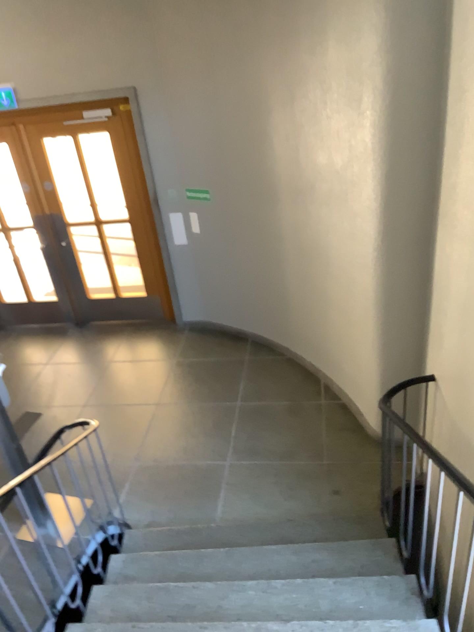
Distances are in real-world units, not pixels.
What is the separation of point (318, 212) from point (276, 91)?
0.93 meters

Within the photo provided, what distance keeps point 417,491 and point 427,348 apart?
113 centimetres

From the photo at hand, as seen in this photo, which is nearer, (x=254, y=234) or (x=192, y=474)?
(x=192, y=474)

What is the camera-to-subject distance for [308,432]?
13.7 feet

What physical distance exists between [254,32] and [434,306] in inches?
92.1

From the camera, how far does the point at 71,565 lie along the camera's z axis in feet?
11.1

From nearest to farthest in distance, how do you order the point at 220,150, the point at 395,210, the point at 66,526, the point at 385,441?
the point at 66,526, the point at 385,441, the point at 395,210, the point at 220,150

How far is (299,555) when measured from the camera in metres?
2.88

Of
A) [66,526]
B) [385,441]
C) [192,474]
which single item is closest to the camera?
[66,526]

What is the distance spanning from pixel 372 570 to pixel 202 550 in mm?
991

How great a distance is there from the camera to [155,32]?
4527mm

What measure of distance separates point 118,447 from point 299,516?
64.2 inches

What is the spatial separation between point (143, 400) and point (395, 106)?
3.19 meters

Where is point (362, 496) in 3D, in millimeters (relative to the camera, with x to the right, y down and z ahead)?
(843, 1242, 3504)

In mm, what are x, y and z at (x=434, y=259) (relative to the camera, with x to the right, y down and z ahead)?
(1165, -293, 3096)

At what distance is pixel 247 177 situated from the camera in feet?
14.9

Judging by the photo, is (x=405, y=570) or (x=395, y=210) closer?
(x=405, y=570)

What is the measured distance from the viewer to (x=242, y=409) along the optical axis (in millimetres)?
4508

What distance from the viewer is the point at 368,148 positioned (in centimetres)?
312

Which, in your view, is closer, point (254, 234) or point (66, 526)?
point (66, 526)

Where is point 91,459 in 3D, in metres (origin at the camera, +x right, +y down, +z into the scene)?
(-1.12, 1.16, 4.08)

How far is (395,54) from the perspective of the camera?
272 cm

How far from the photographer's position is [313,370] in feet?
15.9
